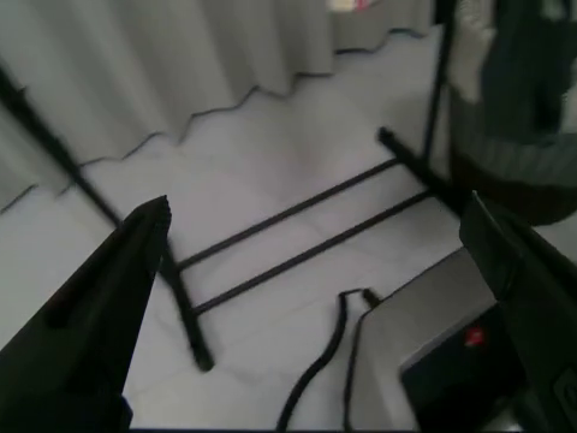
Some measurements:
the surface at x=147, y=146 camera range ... 135.0 centimetres
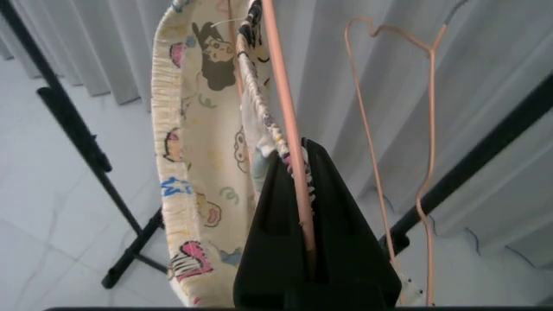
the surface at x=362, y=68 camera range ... 90.2 centimetres
